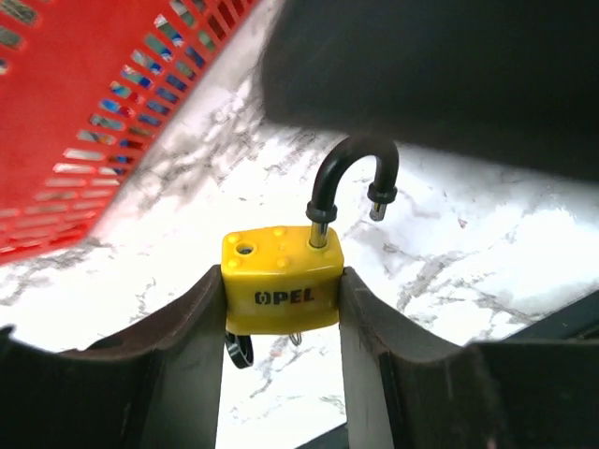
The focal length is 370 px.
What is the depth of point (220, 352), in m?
0.118
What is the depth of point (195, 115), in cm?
37.8
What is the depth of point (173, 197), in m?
0.386
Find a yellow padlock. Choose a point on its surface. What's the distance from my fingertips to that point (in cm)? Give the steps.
Where the fingertips would meet: pixel (286, 275), depth ≈ 14.9 cm
Yellow padlock: pixel (282, 281), depth ≈ 12.8 cm
Forward = object depth − fingertip depth = 12.8 − 14.9 = -2.1 cm
Right of the fingertips ≈ -0.1 cm
Down from the fingertips ≈ -0.1 cm
Distance = √(forward² + right² + down²) = √((-2.1)² + (-0.1)² + (-0.1)²) = 2.1 cm
